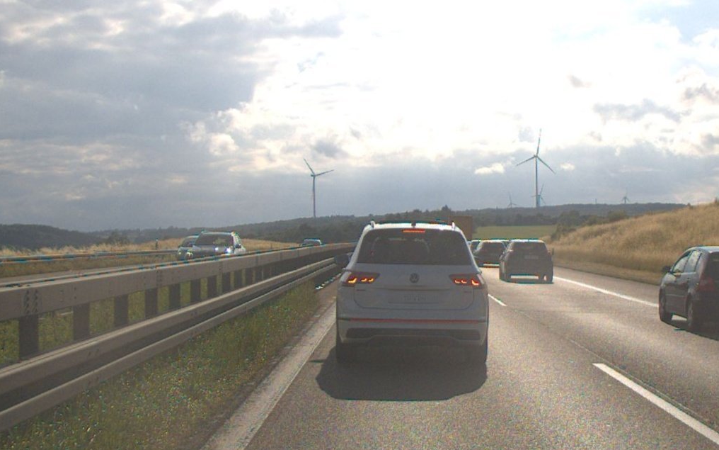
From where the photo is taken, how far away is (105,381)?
8218 millimetres

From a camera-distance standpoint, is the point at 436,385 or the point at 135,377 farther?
the point at 436,385

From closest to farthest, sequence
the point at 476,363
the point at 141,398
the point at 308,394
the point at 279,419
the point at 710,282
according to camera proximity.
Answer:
the point at 141,398, the point at 279,419, the point at 308,394, the point at 476,363, the point at 710,282

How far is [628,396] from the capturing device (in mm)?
11017

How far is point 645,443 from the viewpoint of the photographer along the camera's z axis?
851 centimetres

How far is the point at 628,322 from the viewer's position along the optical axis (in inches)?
836

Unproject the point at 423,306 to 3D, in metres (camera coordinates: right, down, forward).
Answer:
(0.71, 0.86, 12.72)

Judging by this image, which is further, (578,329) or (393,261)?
(578,329)

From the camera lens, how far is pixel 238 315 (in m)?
15.2

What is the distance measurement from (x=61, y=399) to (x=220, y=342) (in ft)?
16.2

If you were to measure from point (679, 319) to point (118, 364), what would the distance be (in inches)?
614

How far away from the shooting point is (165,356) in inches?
440

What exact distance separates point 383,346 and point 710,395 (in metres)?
3.60

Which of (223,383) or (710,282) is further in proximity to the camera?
(710,282)

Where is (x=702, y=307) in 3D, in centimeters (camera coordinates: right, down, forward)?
(578, 132, 1899)

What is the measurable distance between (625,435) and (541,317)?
13.5 m

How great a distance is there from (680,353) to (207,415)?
799cm

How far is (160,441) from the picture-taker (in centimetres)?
793

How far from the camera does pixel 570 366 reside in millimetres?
13537

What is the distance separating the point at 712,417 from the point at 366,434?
3154 mm

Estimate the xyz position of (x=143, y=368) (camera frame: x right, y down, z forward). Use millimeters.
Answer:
(-1917, 1218, 10258)

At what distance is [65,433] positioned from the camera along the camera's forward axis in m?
6.78

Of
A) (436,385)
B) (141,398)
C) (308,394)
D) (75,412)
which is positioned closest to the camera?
(75,412)
